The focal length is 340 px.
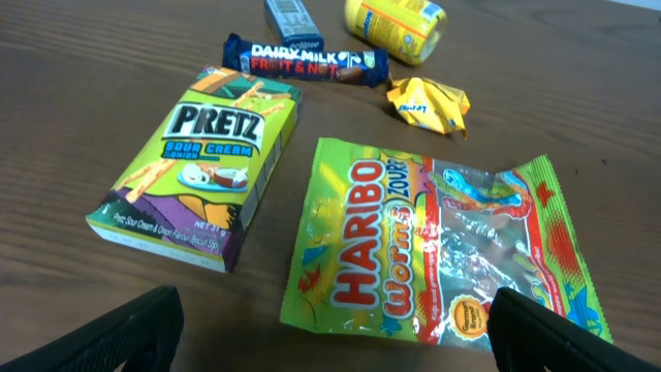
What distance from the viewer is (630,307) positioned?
0.224 metres

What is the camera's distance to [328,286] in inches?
7.63

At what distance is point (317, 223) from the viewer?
0.219 metres

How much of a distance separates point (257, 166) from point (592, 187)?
0.916 ft

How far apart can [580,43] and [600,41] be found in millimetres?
37

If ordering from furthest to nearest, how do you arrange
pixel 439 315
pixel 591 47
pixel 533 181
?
1. pixel 591 47
2. pixel 533 181
3. pixel 439 315

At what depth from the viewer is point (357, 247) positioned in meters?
0.206

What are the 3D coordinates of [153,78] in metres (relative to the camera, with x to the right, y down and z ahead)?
(-0.154, -0.093, 0.286)

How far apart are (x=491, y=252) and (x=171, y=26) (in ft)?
1.146

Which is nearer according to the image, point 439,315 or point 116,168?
point 439,315

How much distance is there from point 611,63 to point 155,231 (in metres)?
0.529

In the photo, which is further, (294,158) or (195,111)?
(294,158)

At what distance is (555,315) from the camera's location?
7.5 cm

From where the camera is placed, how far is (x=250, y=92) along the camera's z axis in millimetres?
249

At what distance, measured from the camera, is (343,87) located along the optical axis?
12.28 inches

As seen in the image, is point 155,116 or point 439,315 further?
point 155,116

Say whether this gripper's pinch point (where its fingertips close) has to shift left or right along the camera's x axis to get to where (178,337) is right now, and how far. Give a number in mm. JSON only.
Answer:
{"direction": "left", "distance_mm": 43}

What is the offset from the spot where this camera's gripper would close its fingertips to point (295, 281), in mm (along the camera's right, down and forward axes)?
(-21, 22, 102)

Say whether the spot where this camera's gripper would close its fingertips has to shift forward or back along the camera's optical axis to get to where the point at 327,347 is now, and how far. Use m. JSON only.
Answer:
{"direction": "forward", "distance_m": 0.090}

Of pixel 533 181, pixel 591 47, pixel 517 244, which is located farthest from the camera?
pixel 591 47

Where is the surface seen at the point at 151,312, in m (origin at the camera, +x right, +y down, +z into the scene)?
(-0.044, 0.031, 0.081)

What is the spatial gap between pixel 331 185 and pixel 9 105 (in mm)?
248

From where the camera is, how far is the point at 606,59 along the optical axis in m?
0.415

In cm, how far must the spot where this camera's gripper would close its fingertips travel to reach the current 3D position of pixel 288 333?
10.6

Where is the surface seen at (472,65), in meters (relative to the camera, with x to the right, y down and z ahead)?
(0.152, -0.132, 0.364)

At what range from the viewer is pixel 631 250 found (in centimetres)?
25.2

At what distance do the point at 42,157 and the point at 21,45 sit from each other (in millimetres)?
135
